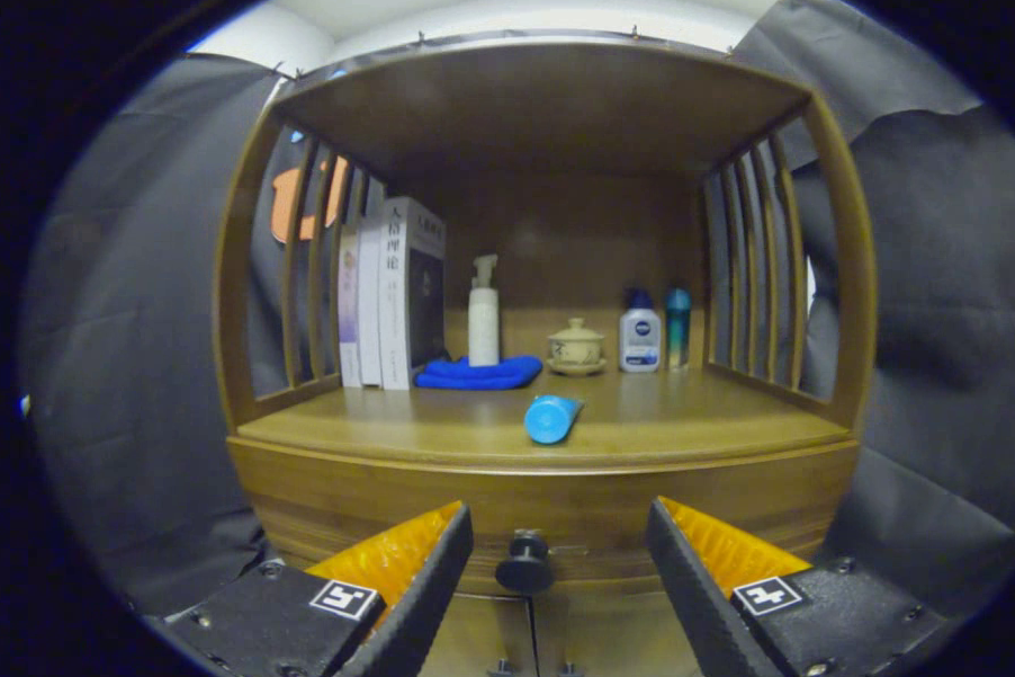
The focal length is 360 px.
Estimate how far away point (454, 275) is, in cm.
63.7
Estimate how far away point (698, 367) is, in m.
0.630
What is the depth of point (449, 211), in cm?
61.5
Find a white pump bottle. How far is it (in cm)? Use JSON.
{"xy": [483, 312], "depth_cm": 55.6}
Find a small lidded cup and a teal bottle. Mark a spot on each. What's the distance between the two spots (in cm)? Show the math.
Small lidded cup: pixel (574, 347), depth ≈ 59.9 cm
Teal bottle: pixel (676, 327), depth ≈ 61.5 cm
Offset across the image ≈ 18.7 cm
Depth offset = 61.5 - 59.9 = 1.6 cm
Straight-line distance = √(offset across the image² + depth offset²) = √(18.7² + 1.6²) = 18.8 cm
